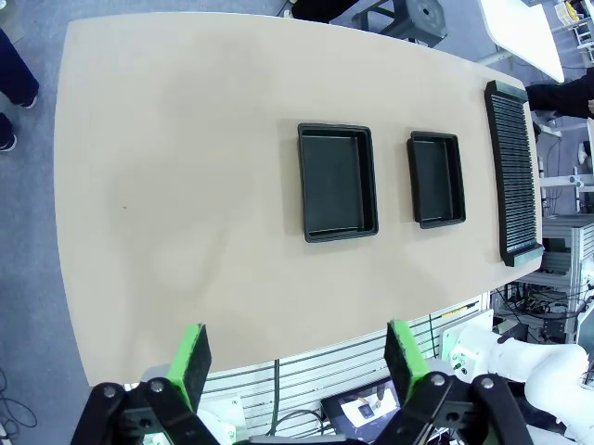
What's the range from the camera to the long black ribbed rack at (512, 171)?
A) 1.277 meters
B) 0.745 meters
Answer:
B
camera to the spot at pixel (315, 308) distance pls
A) 1.236 meters
B) 0.562 meters
Answer:
B
In three-dimensional space, how far apart are the spot at pixel (498, 31) and the long black ribbed rack at (512, 171)?
A) 0.282 meters
B) 0.478 meters
Answer:
B
Depth reading at the spot at pixel (418, 156)?
A) 0.639 meters
B) 0.926 meters
C) 1.943 meters
D) 1.341 meters
Answer:
A
What's the camera's distance to the spot at pixel (220, 303)?
A) 0.501 meters
B) 0.354 meters
C) 0.176 meters
D) 0.249 meters
Answer:
A
the spot at pixel (251, 425) or the spot at pixel (498, 31) nearer to camera
A) the spot at pixel (498, 31)
B) the spot at pixel (251, 425)
Answer:
B
I need to know: is the spot at pixel (32, 299) nearer the camera than the spot at pixel (338, 425) is?
A) Yes
B) No
Answer:
B
